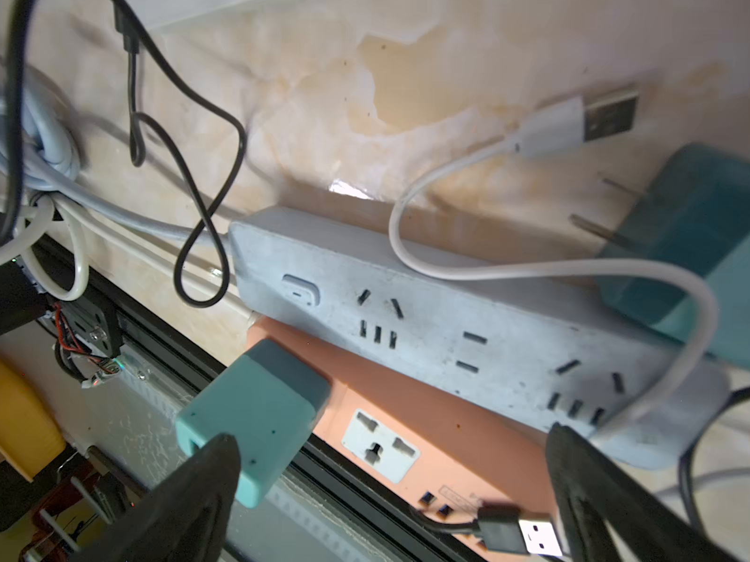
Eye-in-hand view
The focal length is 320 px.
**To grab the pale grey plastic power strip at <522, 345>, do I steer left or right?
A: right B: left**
A

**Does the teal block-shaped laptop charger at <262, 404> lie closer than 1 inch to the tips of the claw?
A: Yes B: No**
B

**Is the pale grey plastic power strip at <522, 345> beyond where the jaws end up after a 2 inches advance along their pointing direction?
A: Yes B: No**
B

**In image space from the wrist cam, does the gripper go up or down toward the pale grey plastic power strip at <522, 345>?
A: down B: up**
B

